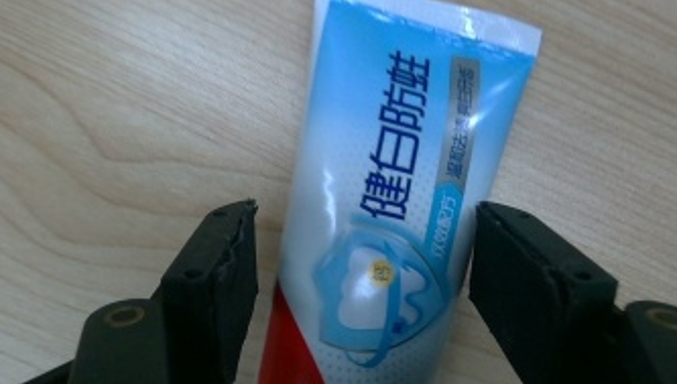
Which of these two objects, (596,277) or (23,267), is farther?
(23,267)

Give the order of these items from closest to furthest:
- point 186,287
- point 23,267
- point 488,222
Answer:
point 186,287 < point 488,222 < point 23,267

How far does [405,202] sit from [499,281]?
0.99 inches

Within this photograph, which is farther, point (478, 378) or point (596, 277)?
point (478, 378)

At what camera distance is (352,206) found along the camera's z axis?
3.22 inches

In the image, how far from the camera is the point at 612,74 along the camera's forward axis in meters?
0.122

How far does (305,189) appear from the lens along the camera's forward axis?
84mm

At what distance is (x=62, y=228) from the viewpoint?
116 mm

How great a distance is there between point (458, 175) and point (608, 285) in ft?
0.116

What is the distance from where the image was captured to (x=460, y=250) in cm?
8.7

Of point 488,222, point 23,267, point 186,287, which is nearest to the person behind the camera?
point 186,287

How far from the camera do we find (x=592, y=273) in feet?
0.224

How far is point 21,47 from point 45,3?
0.045ft

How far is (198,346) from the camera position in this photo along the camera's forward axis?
0.068 m

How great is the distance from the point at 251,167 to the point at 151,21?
4.7 cm

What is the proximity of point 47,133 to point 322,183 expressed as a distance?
0.083 metres

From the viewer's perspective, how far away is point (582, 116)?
0.121 metres

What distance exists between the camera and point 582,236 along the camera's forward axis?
0.121 metres

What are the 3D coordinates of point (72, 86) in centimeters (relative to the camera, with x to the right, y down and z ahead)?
(-7.1, -2.8, 11.6)

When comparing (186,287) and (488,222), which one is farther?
(488,222)

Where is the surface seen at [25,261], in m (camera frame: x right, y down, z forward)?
(-0.084, 0.019, 0.115)

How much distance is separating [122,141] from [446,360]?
0.106 metres

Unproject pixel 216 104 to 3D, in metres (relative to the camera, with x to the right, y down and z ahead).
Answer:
(-0.033, -0.023, 0.118)
